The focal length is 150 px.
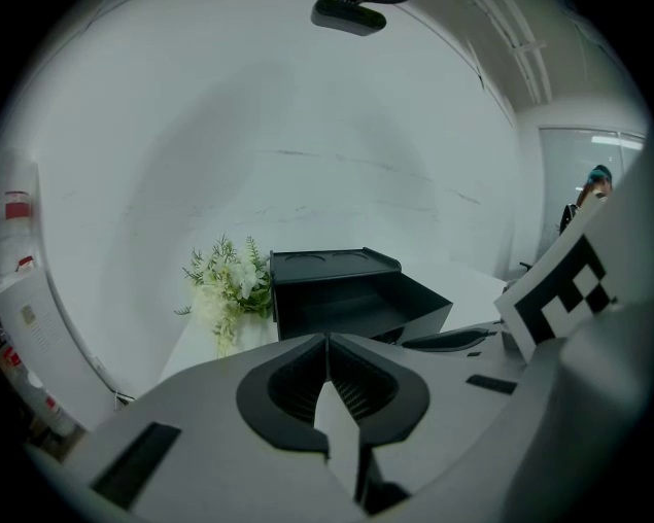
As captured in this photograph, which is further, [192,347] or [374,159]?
[374,159]

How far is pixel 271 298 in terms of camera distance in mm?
216

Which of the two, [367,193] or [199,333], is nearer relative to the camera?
[199,333]

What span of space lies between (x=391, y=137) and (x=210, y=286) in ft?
1.791

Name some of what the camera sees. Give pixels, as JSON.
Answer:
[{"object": "box", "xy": [342, 292]}]

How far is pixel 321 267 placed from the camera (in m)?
0.283

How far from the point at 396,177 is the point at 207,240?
52.0cm

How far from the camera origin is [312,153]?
31.8 centimetres

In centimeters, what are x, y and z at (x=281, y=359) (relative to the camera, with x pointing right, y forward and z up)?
(-2.3, 7.0, -5.0)

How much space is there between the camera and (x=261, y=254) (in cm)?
34.9

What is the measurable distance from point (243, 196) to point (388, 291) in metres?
0.371

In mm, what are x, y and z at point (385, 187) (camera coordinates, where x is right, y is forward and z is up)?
(165, 398, 207)

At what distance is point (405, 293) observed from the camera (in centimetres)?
26.7

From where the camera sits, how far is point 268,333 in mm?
215

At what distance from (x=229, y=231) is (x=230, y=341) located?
0.799ft

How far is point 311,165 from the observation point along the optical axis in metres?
0.326

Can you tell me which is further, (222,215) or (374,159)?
(374,159)

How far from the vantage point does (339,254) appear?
0.365m
